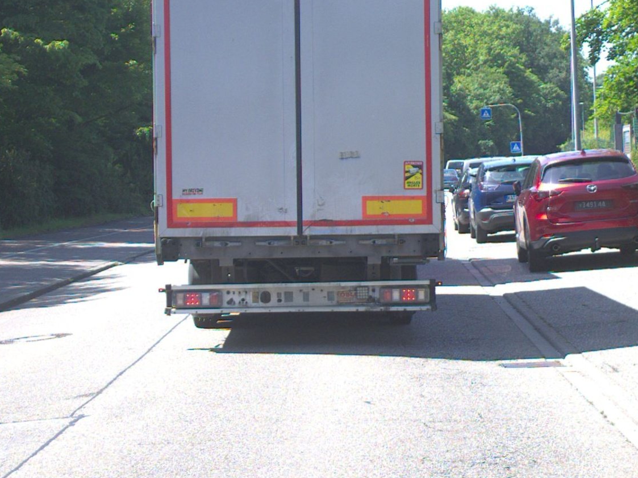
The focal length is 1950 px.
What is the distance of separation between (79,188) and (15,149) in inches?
385

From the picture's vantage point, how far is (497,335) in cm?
1856

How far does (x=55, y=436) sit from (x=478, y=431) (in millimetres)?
2506

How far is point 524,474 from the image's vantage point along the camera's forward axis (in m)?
10.1

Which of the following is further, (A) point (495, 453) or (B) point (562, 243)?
(B) point (562, 243)

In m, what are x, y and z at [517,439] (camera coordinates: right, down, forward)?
(1.16, 1.16, 11.34)

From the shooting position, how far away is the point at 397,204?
54.4 ft

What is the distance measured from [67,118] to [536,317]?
39012 mm

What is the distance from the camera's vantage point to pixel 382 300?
55.6 feet

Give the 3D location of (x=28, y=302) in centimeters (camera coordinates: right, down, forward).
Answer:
(-402, 87, 2706)

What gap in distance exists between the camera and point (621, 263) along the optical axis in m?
28.3

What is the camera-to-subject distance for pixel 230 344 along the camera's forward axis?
1764 cm

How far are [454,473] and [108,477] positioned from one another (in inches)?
69.6

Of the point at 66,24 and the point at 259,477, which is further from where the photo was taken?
the point at 66,24

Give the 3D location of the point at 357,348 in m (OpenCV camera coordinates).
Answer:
(0.34, 0.97, 17.31)

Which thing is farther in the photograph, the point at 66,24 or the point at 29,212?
the point at 29,212

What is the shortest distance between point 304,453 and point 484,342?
763 cm

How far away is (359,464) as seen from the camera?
1036 cm

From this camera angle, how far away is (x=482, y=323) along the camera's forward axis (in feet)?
65.5

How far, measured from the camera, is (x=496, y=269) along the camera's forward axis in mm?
29774

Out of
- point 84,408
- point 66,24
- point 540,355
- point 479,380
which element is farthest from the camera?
point 66,24

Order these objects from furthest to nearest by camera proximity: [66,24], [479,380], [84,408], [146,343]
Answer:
1. [66,24]
2. [146,343]
3. [479,380]
4. [84,408]

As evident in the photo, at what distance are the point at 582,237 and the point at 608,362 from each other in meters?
11.2
